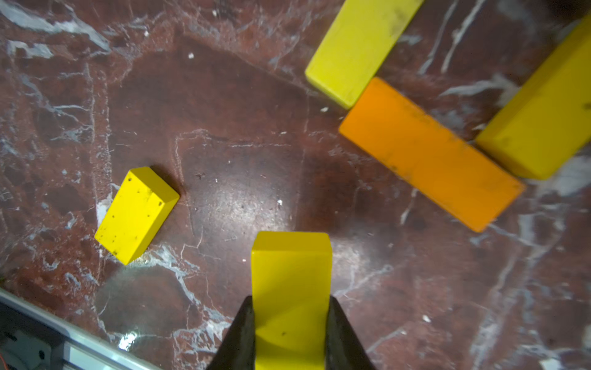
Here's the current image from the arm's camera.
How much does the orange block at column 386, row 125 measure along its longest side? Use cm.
Approximately 8.7cm.
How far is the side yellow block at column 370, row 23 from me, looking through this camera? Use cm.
Approximately 9.4cm.
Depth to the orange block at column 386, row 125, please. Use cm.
Approximately 10.2cm.
